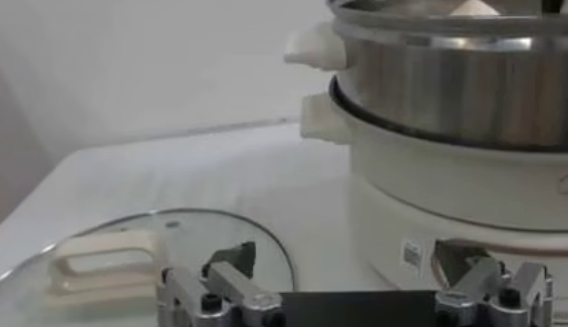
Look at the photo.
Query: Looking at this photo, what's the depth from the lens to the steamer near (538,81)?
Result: roughly 21.4 centimeters
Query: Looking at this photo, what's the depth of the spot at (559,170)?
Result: roughly 23.3 centimeters
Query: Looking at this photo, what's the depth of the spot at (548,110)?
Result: roughly 21.9 centimeters
